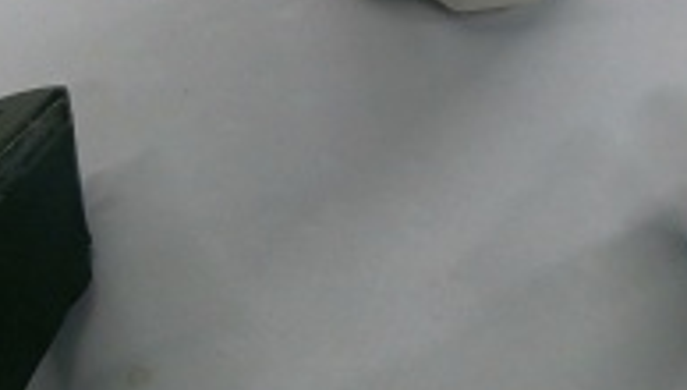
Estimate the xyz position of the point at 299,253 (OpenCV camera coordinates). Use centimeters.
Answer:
(-0.6, 0.8, 10.2)

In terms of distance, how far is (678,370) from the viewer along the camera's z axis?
9.8 centimetres

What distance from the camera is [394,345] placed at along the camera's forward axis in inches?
3.87

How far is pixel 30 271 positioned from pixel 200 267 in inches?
1.01

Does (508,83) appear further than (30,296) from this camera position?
Yes

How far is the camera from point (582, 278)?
10.2 centimetres

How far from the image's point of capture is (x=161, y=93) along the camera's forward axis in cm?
11.1

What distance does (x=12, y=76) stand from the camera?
11.1 cm

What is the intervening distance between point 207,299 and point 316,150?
0.083 ft

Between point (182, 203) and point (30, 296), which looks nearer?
point (30, 296)

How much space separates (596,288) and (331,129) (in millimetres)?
42

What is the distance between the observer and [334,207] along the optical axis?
0.105 meters

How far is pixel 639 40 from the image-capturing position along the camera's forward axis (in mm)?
116

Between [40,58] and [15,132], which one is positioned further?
[40,58]

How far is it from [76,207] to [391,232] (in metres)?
0.040

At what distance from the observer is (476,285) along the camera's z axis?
101mm

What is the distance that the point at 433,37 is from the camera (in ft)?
0.379

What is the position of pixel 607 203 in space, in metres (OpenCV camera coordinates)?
(0.036, 0.001, 0.106)

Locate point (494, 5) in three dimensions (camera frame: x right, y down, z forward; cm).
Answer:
(2.2, -2.8, 11.3)

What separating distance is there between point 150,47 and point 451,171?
4.8cm

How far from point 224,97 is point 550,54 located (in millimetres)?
49
